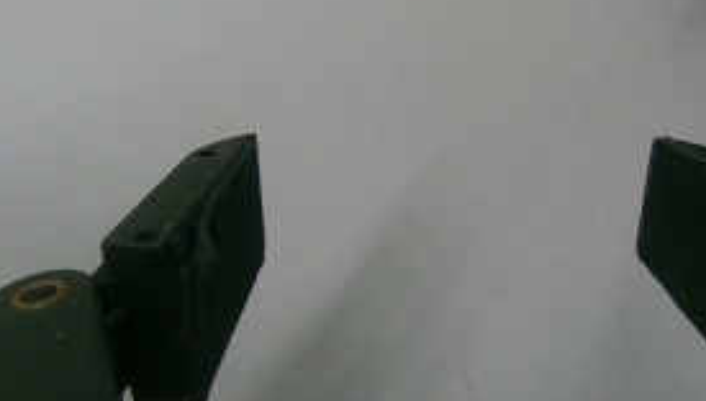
> What's the depth of the spot at column 34, row 150 in this frame, in cm?
16.8 centimetres
> What's the distance to the spot at column 247, row 178 from the camera position, in cm?
9.8 centimetres
> What's the z-distance of the spot at column 204, row 235 from the camera, in cm?
7.9 centimetres
> Camera distance of the spot at column 704, row 381, in cm?
14.9 centimetres
> Looking at this photo, what's the depth of the spot at column 514, row 330, in cm?
15.2 centimetres
> The spot at column 478, row 392 and the spot at column 514, row 330: distance, in cm?
2.0 centimetres
> In this picture, how far from the camera is the spot at column 458, row 304, in cm?
15.4 centimetres
